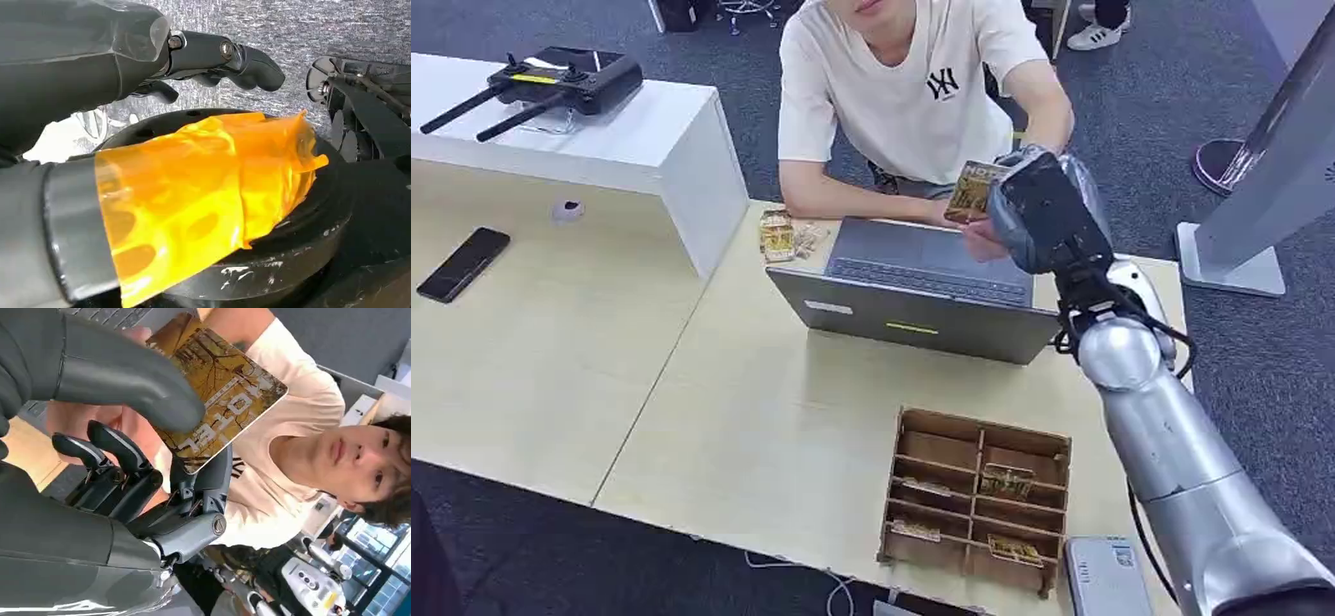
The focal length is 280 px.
Relative to the camera, the surface at 311,424 sits at a depth of 66 centimetres.
The estimated distance from the surface at 311,424 to the surface at 370,399 is 274 centimetres.
Seen from the camera, of the surface at 357,407 and the surface at 284,521 the further one is the surface at 357,407.
In this image, the depth of the surface at 208,559 is roughly 207 centimetres.
Out of the surface at 370,399 and the surface at 324,572, the one further from the camera is the surface at 370,399.
